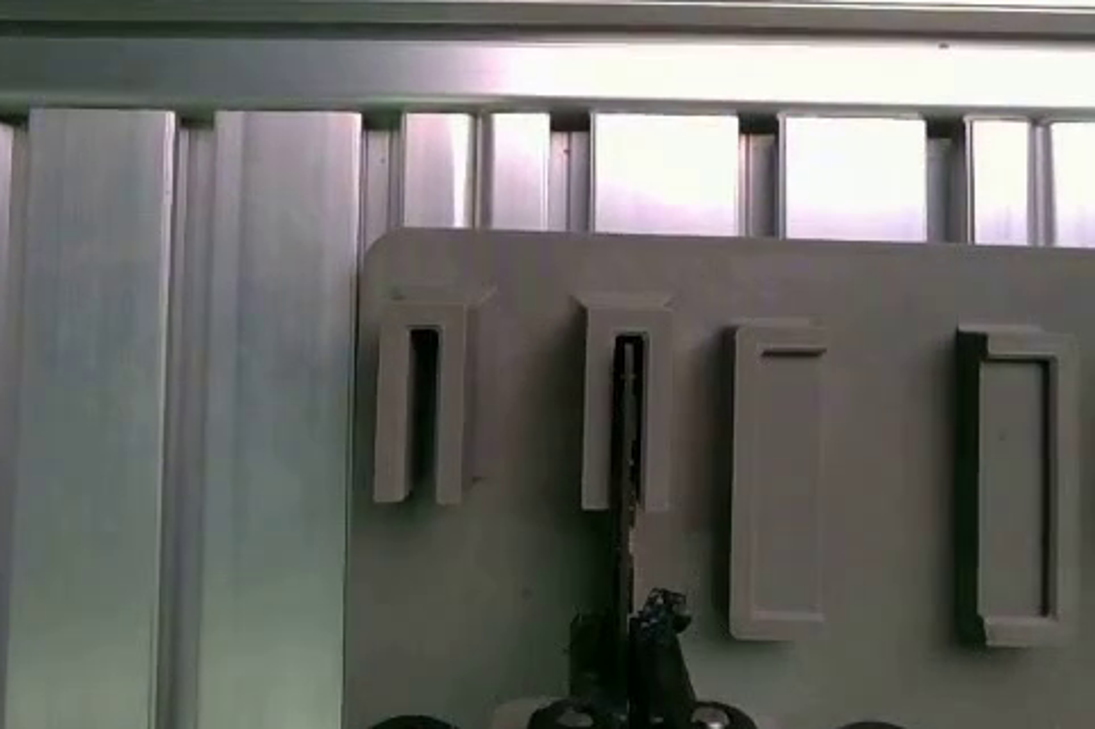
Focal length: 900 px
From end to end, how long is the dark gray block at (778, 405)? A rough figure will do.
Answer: 0.06 meters.
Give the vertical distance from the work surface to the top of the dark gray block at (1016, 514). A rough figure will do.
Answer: 0.02 meters.
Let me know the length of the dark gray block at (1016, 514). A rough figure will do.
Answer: 0.06 meters.
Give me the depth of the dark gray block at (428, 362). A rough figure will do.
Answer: 0.16 meters.
